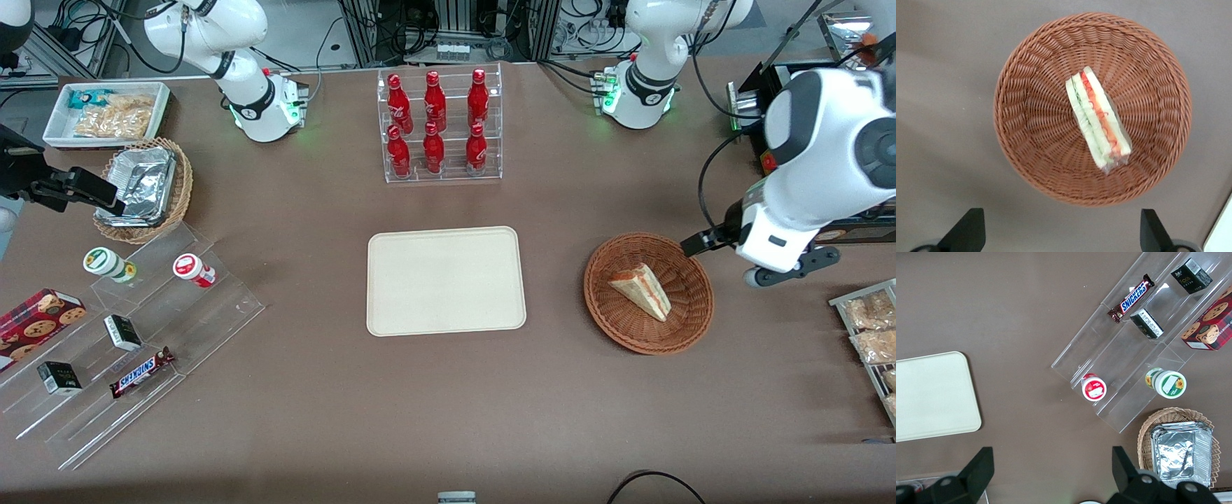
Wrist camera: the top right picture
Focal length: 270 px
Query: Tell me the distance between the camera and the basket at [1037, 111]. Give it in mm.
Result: 443 mm.
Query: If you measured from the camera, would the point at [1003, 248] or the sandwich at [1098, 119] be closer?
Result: The sandwich at [1098, 119], it seems.
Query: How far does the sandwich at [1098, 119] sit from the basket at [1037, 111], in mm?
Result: Just about 131 mm.
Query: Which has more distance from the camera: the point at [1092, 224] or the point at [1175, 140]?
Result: The point at [1092, 224], it's more distant.
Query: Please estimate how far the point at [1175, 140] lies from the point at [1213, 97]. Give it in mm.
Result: 105 mm
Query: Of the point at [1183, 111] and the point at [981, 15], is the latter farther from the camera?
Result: yes
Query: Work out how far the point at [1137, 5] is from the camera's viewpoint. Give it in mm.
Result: It's 392 mm away.
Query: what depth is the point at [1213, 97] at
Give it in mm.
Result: It's roughly 410 mm from the lens.
